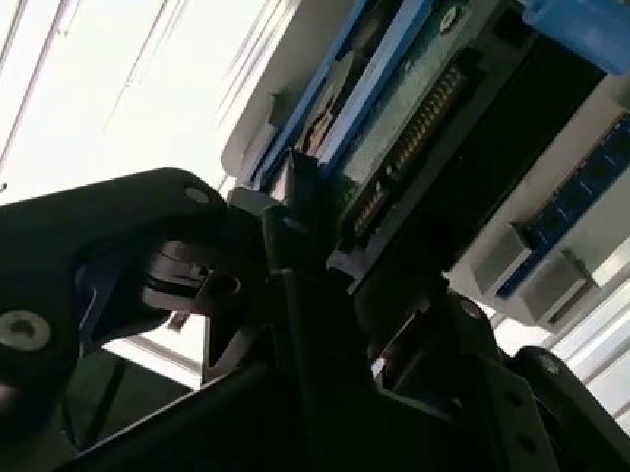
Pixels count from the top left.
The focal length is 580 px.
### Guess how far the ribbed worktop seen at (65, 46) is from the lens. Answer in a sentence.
Measured from the camera, the ribbed worktop seen at (65, 46) is 0.271 meters away.

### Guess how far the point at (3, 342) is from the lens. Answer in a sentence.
Measured from the camera, the point at (3, 342) is 0.065 meters away.

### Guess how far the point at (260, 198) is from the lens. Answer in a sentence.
Measured from the camera, the point at (260, 198) is 0.130 meters away.

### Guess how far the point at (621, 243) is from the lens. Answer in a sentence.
Measured from the camera, the point at (621, 243) is 0.311 meters away.

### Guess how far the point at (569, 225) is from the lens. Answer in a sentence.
Measured from the camera, the point at (569, 225) is 0.285 meters away.

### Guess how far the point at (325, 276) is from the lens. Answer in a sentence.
Measured from the camera, the point at (325, 276) is 0.106 meters away.

